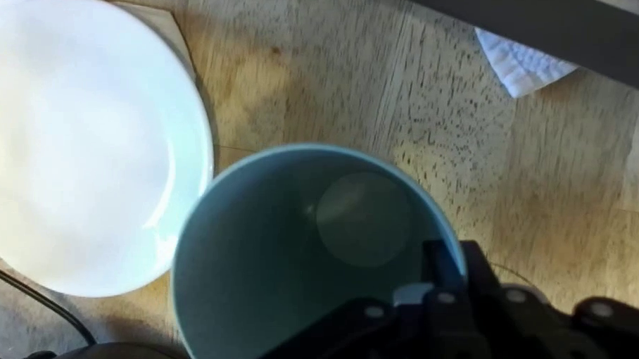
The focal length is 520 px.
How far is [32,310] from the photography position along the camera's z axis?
36.3 centimetres

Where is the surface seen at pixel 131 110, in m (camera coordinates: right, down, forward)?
(-0.112, -0.041, 0.325)

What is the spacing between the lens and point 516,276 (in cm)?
29.3

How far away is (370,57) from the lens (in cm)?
29.8

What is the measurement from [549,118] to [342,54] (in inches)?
4.79

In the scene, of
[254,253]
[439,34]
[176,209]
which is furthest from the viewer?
[176,209]

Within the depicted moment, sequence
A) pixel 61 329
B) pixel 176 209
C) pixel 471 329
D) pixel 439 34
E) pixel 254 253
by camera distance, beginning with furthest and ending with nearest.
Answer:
pixel 61 329 → pixel 176 209 → pixel 439 34 → pixel 254 253 → pixel 471 329

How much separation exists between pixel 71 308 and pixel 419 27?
11.38 inches

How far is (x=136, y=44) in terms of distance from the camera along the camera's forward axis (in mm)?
314

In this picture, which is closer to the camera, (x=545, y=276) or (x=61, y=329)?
(x=545, y=276)

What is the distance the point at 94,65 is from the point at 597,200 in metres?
0.304

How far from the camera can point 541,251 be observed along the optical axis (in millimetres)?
289

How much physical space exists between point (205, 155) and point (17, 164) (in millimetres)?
131

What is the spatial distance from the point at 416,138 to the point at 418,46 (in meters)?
0.051

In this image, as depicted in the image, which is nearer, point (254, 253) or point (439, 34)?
point (254, 253)

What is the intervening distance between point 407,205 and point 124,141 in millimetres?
182

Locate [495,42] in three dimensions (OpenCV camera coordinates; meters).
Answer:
(0.096, -0.074, 0.278)

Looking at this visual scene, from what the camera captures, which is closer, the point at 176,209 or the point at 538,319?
the point at 538,319

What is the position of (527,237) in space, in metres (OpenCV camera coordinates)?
(0.121, 0.034, 0.289)

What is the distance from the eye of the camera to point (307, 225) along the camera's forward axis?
258 mm

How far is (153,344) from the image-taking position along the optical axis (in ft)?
1.139

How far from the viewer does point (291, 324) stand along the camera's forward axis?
21.3 centimetres

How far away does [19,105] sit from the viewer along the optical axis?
0.342 metres
